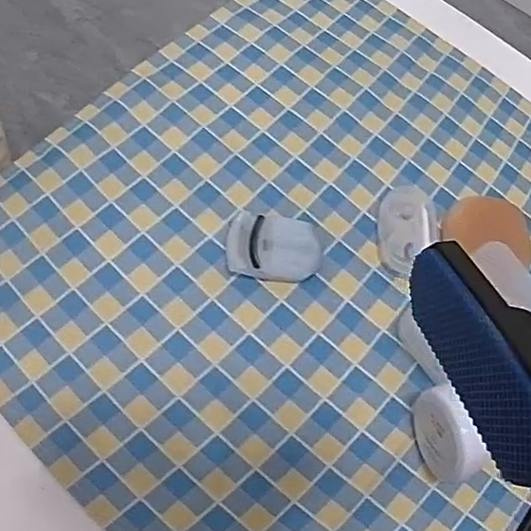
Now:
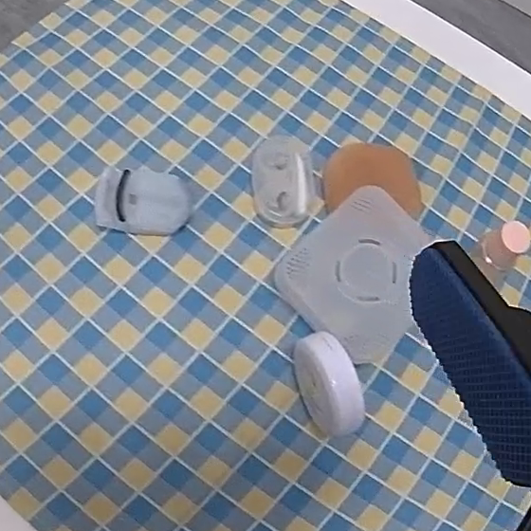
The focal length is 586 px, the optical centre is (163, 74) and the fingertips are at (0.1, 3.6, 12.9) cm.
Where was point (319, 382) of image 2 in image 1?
[445, 435]
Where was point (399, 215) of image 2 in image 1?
[518, 271]
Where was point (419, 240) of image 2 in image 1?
out of view
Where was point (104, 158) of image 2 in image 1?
[233, 200]
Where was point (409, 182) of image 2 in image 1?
[521, 236]
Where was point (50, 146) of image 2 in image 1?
[176, 184]
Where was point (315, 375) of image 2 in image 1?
[440, 428]
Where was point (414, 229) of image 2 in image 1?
[529, 284]
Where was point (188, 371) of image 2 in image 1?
[312, 418]
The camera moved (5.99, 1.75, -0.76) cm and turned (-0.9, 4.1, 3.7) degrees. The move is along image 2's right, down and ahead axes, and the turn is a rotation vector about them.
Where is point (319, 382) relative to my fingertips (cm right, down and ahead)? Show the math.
Match in image 1: (445, 435)
Lens distortion: too large to triangulate
Depth ≈ 24.1 cm
Right of the camera ≈ 7.3 cm
Down from the camera ≈ 14.5 cm
From the fingertips = (right, down, depth) − fingertips = (7.3, 14.5, 24.1) − (0.1, 3.6, 12.9) = (7.2, 10.9, 11.2) cm
Is that point where the fingertips would close? no
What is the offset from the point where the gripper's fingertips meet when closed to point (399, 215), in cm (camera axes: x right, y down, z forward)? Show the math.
Match in image 1: (518, 271)
Lens distortion: too large to triangulate
Depth ≈ 30.2 cm
Right of the camera ≈ 13.2 cm
Down from the camera ≈ 7.9 cm
From the fingertips = (right, down, depth) − fingertips = (13.2, 7.9, 30.2) − (0.1, 3.6, 12.9) = (13.1, 4.3, 17.3) cm
Is that point where the fingertips would close? no
